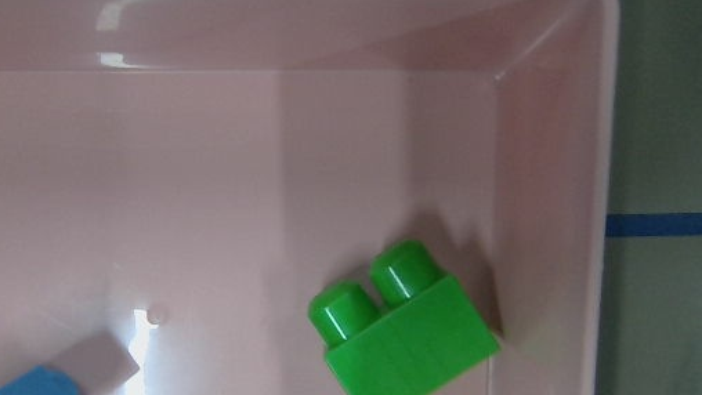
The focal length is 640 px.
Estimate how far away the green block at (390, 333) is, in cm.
26.5
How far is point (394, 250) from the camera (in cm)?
27.2
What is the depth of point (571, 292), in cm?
20.2
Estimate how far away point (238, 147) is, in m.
0.288
